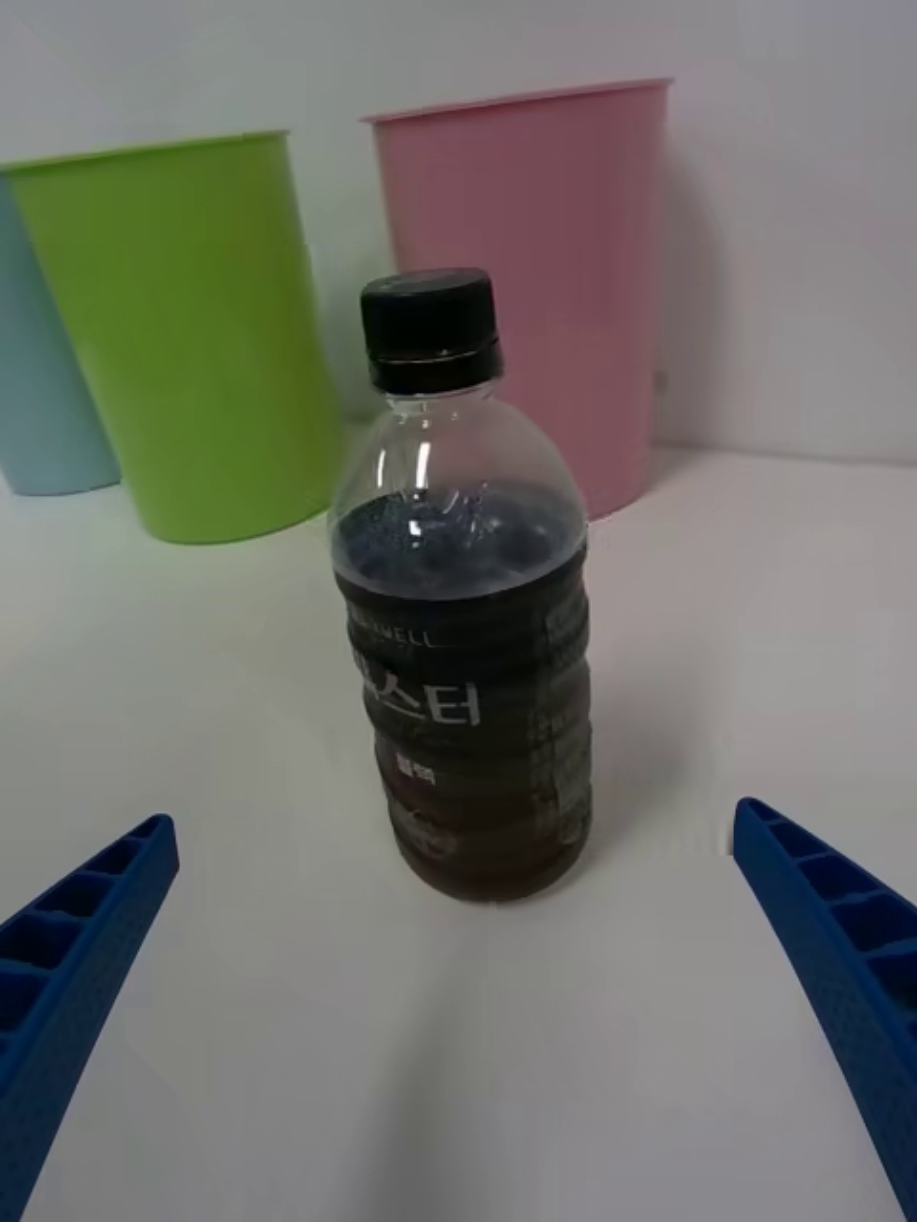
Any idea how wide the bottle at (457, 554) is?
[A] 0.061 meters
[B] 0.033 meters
A
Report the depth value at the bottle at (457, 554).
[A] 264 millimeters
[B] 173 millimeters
B
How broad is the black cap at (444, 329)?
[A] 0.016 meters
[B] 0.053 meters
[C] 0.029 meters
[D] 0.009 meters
C
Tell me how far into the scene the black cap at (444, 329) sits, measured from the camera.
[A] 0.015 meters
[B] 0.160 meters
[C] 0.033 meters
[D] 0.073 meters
B
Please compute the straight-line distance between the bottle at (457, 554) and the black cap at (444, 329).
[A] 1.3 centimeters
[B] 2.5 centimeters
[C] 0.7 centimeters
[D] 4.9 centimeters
D
